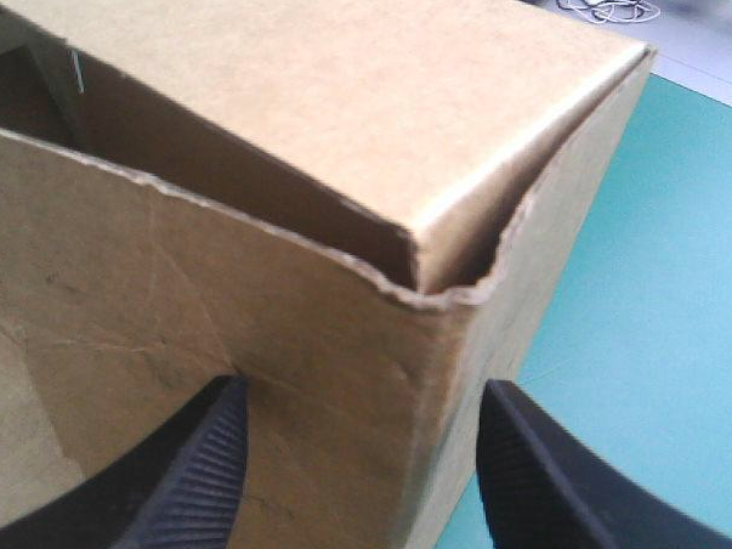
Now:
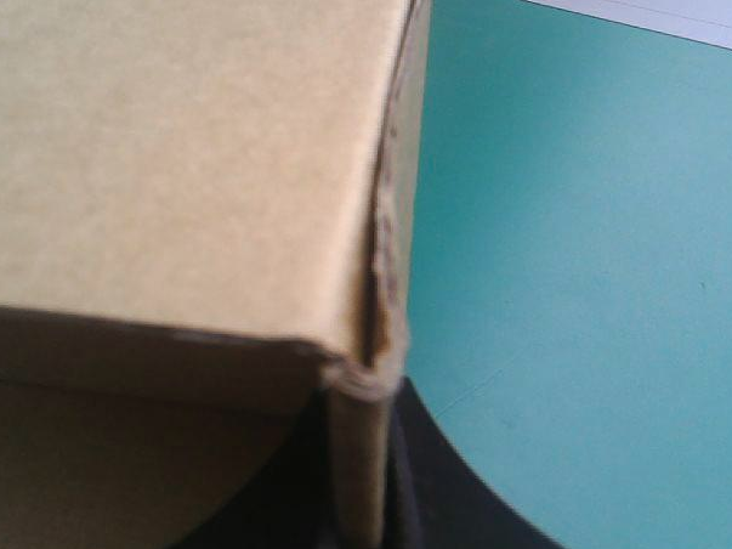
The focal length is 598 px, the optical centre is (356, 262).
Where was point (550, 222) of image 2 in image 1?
[604, 267]
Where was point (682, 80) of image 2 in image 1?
out of view
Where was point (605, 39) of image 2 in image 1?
[700, 115]
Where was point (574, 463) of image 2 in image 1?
hidden
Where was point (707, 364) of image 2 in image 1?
[718, 423]
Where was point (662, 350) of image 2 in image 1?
[679, 400]
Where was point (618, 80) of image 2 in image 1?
[703, 155]
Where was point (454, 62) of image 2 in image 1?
hidden
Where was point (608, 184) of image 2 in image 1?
[668, 245]
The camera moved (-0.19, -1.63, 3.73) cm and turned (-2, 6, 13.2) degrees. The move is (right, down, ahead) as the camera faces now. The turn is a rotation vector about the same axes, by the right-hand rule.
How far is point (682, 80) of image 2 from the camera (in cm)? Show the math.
Same point in image 1: out of view, so can't triangulate
Estimated depth ≈ 39.5 cm
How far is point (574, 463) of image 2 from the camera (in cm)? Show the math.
Same point in image 1: hidden, so can't triangulate
Estimated depth ≈ 23.3 cm
